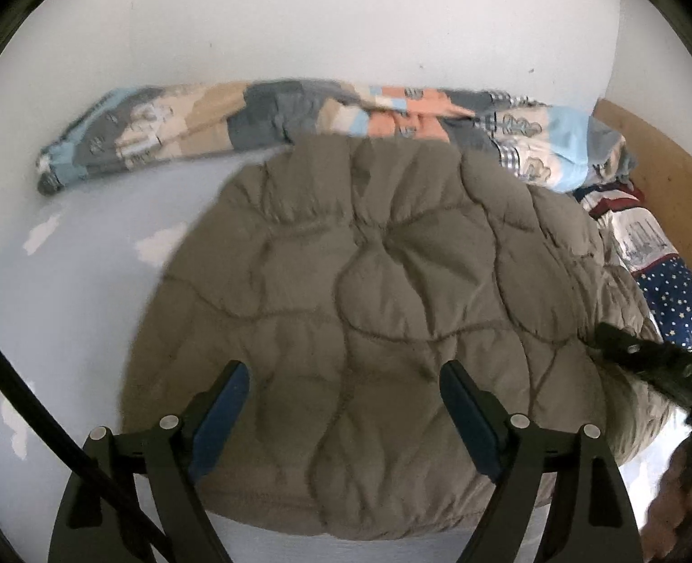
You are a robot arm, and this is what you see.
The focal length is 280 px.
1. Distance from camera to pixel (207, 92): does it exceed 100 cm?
no
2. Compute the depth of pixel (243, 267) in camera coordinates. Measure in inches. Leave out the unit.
7.4
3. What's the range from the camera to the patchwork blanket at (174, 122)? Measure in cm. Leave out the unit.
43.0
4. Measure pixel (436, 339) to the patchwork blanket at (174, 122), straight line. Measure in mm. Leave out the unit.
614
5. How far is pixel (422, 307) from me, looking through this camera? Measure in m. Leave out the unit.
0.167
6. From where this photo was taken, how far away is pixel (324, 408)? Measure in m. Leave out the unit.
0.146
